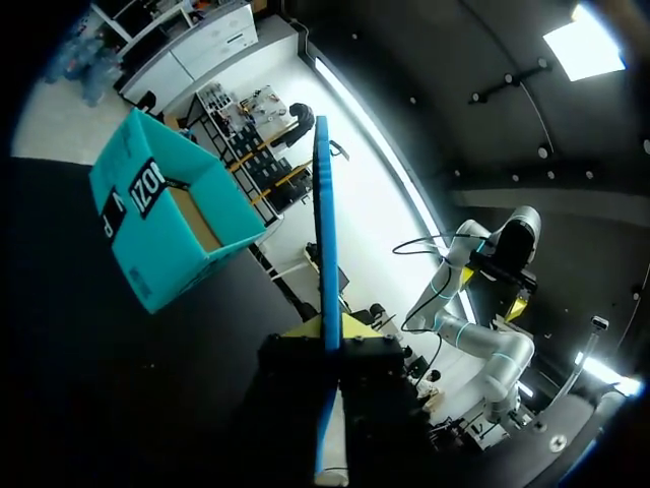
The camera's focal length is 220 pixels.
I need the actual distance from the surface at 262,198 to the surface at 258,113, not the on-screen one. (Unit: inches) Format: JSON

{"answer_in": 60.8}

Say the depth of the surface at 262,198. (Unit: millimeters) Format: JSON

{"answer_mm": 2515}

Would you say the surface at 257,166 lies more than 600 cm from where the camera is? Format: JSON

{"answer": false}

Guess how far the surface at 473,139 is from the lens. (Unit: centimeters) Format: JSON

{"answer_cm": 223.7}

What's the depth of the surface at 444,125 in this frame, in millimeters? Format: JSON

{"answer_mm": 2541}

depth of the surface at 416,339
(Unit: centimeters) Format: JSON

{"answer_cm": 349.4}

